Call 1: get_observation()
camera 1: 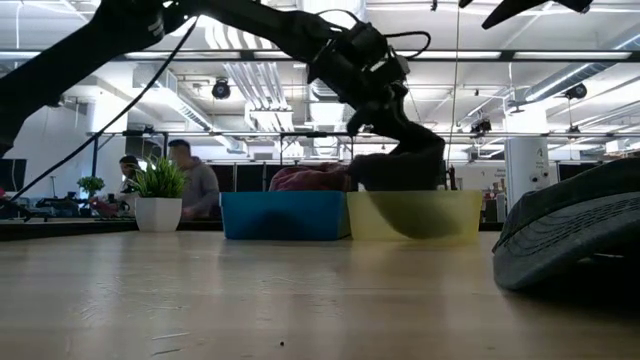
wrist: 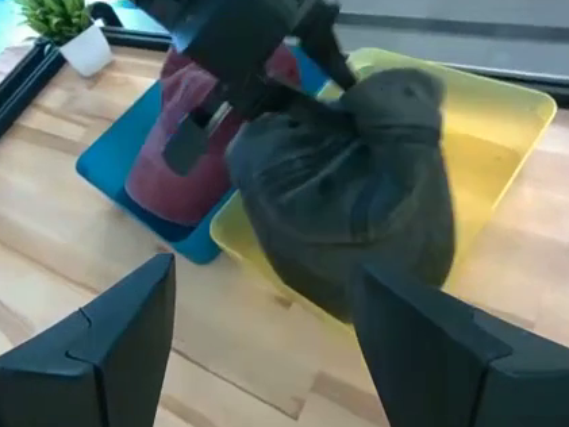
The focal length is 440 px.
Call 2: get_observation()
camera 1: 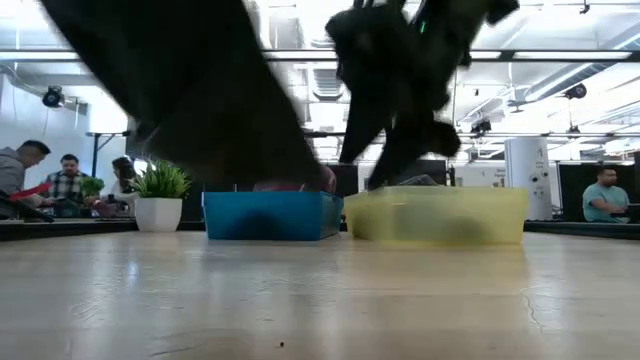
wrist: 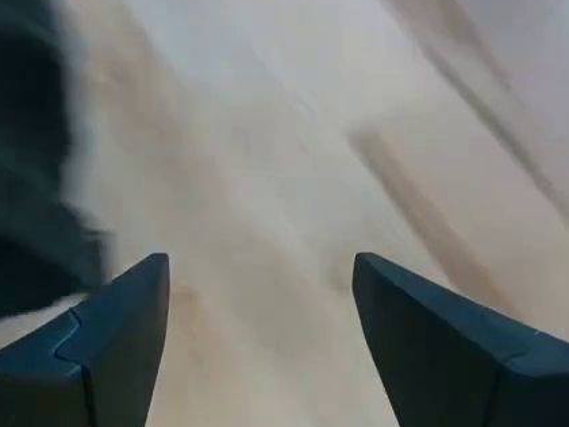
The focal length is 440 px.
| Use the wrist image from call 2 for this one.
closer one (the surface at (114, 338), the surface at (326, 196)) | The surface at (114, 338). |
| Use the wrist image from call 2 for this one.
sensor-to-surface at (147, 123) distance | 18.6 centimeters. |
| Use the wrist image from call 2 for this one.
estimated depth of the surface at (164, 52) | 18.6 centimeters. |
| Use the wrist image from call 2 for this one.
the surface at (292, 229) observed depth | 17.3 centimeters. |
